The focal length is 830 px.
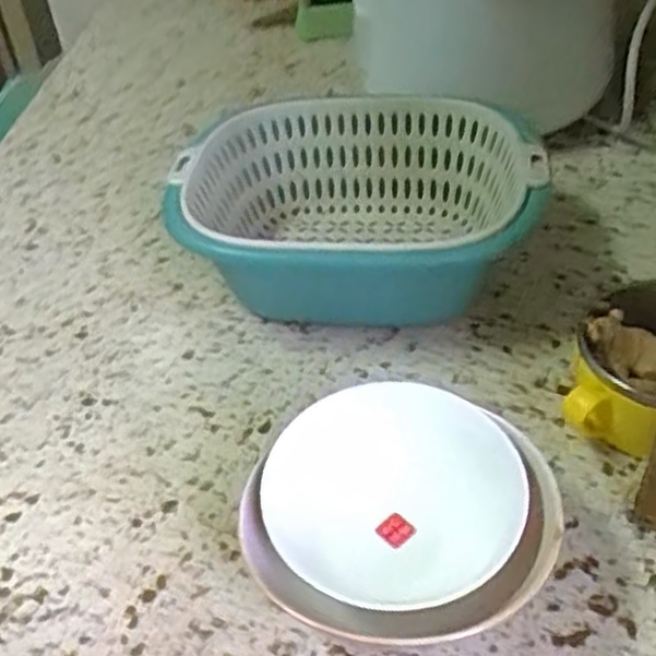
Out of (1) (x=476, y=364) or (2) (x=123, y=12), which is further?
(2) (x=123, y=12)

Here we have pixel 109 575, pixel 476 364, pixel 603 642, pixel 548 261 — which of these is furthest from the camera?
pixel 548 261

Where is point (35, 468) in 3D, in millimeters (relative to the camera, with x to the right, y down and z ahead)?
(-167, 80, 471)

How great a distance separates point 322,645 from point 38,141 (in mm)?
580

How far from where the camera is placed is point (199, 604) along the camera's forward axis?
1.307ft

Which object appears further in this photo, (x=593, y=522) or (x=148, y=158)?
(x=148, y=158)

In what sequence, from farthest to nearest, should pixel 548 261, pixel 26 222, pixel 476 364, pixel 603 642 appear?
pixel 26 222 → pixel 548 261 → pixel 476 364 → pixel 603 642

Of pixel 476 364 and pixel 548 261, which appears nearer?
pixel 476 364

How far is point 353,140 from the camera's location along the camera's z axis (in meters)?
0.601

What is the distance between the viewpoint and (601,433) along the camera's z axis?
443 millimetres

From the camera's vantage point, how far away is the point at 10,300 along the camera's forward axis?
0.585 m

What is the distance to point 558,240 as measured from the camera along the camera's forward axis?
58.6cm

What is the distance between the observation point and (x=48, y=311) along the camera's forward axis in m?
0.572

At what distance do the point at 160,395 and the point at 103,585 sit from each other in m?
0.128

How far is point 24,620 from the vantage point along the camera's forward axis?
39.9 cm

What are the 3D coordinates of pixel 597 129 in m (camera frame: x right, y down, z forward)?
(0.221, -0.163, 0.677)

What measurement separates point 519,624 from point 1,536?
266 mm

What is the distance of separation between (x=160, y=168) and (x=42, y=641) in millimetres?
410

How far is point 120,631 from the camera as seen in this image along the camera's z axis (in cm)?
39.2

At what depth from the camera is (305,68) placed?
2.745ft

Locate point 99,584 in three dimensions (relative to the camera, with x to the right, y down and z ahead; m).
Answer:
(-0.113, 0.127, 0.410)

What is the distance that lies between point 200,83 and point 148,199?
0.652 feet

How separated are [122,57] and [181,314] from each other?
438 mm
